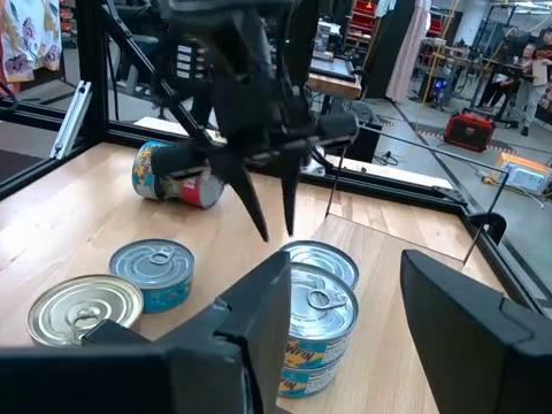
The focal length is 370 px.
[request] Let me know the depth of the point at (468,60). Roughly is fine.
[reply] Approx. 180 inches.
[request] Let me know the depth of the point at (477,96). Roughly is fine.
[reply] Approx. 182 inches.
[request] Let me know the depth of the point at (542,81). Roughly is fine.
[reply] Approx. 161 inches.
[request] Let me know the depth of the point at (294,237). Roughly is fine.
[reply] Approx. 23 inches.
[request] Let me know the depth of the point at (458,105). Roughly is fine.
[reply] Approx. 190 inches.
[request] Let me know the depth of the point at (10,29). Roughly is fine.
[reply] Approx. 129 inches.
